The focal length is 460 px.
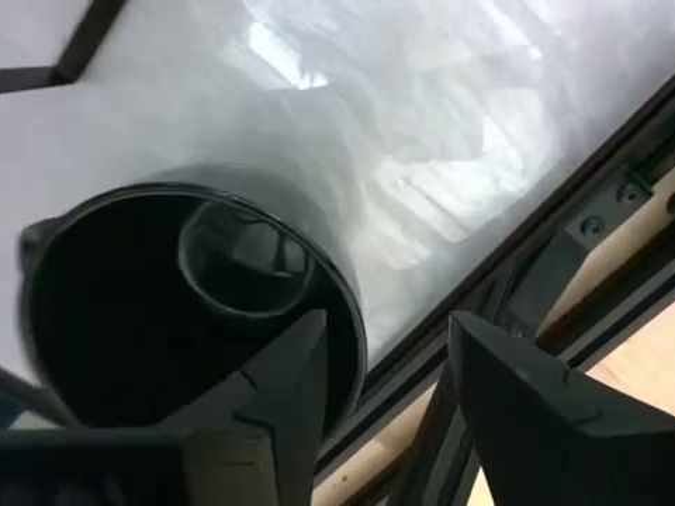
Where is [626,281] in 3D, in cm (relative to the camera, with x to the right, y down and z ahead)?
(14.2, 1.4, 21.7)

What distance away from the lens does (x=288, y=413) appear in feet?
0.208

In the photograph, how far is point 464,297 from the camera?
0.228 metres

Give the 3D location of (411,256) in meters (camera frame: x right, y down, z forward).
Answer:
(0.038, 0.002, 0.232)

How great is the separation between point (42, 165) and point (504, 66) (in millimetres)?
218

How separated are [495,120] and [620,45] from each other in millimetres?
58

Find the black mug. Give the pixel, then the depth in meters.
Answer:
[176,309], 0.224 meters

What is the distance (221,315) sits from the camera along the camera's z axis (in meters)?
0.240

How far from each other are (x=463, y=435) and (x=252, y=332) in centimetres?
11.6

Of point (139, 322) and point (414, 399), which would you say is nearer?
point (139, 322)

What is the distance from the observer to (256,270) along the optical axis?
0.770 ft

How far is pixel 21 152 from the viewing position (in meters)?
0.221

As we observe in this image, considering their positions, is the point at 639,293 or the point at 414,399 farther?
the point at 414,399

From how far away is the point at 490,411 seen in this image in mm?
84

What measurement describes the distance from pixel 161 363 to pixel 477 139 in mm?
173

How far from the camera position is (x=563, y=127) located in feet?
0.661

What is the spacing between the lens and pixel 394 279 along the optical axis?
0.237 meters

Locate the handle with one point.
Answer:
(35, 231)

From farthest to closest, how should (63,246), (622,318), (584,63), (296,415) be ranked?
1. (622,318)
2. (584,63)
3. (63,246)
4. (296,415)
